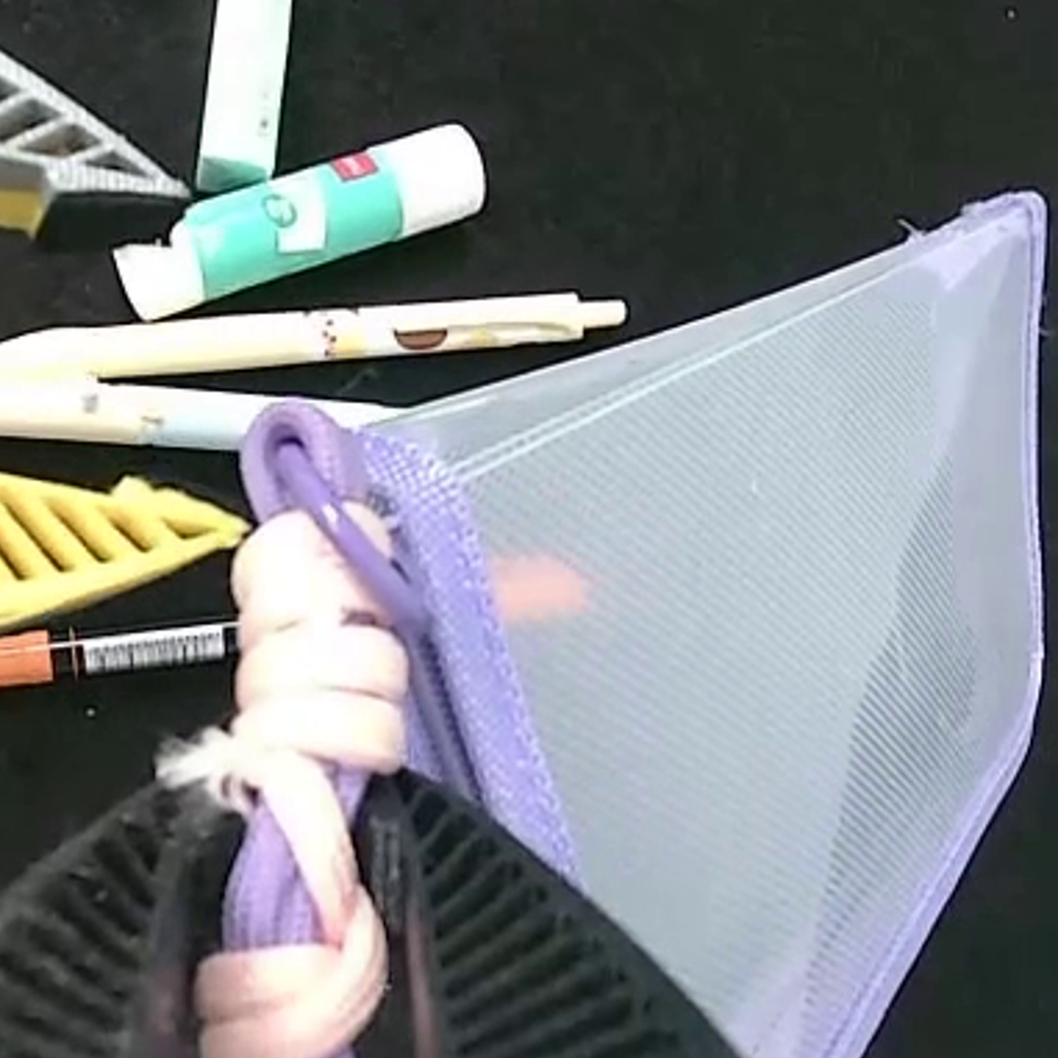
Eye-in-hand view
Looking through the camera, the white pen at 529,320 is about 27.9 cm away.
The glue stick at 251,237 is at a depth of 26.2 cm.
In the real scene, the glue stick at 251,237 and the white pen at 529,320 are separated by 6.3 cm, point to point.
